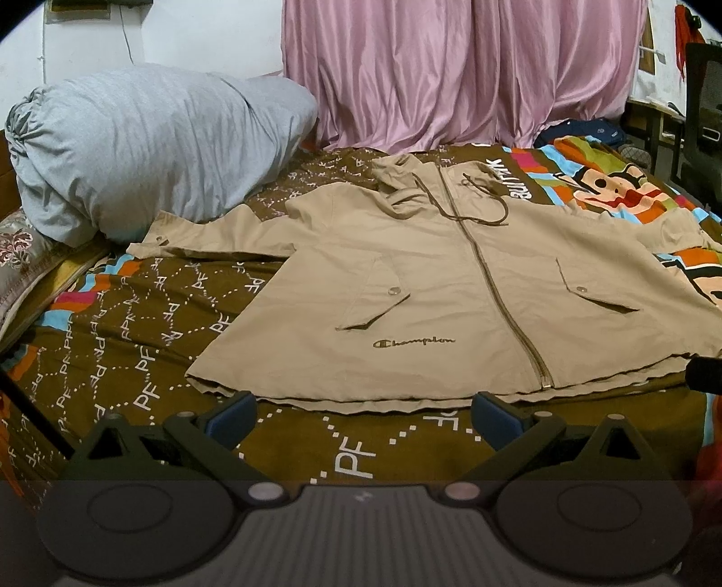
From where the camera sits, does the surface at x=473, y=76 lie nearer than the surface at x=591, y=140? Nope.
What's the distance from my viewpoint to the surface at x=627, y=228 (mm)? 470mm.
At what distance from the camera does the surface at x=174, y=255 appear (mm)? 575mm.
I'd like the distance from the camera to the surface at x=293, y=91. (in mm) 979mm.
